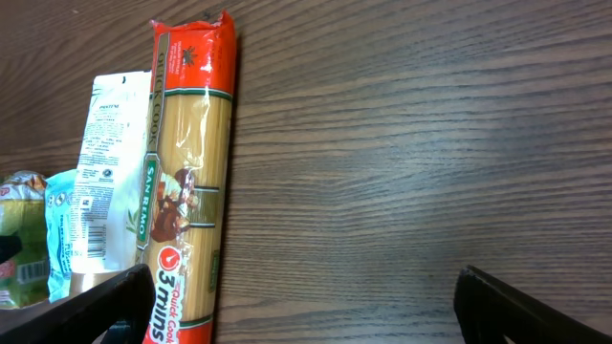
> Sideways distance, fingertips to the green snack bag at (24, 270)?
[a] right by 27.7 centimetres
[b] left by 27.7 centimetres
[b]
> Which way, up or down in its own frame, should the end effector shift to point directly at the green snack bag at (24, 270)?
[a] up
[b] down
[b]
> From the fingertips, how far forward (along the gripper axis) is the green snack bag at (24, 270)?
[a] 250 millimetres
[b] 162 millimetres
[b]
